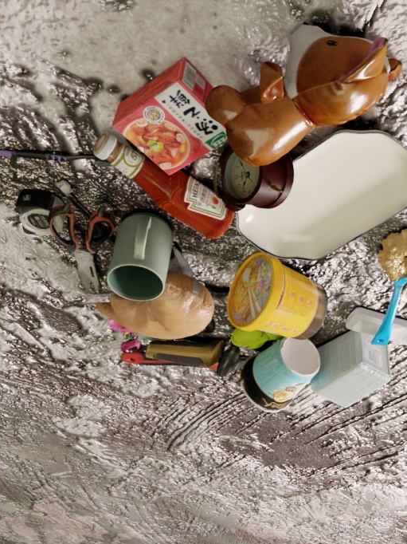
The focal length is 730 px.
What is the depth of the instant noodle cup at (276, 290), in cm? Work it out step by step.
Opposite edges: (227, 297), (327, 297)
Actual size ≈ 15.0 cm
Apparent size = 327 − 227 = 100 px
Depth = focal length × actual size ÷ apparent size = 730 × 15.0 ÷ 100 = 109.5 cm
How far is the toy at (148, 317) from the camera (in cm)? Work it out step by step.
Opposite edges: (118, 323), (208, 288)
Actual size ≈ 15.4 cm
Apparent size = √((208 − 118)² + (323 − 288)²) = 97 px
Depth = focal length × actual size ÷ apparent size = 730 × 15.4 ÷ 97 = 115.9 cm
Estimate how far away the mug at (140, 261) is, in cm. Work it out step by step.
Opposite edges: (151, 212), (132, 300)
Actual size ≈ 12.7 cm
Apparent size = √((151 − 132)² + (300 − 212)²) = 90 px
Depth = focal length × actual size ÷ apparent size = 730 × 12.7 ÷ 90 = 103.0 cm
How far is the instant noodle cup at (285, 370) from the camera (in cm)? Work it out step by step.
Opposite edges: (246, 396), (317, 349)
Actual size ≈ 14.5 cm
Apparent size = √((317 − 246)² + (396 − 349)²) = 85 px
Depth = focal length × actual size ÷ apparent size = 730 × 14.5 ÷ 85 = 124.5 cm
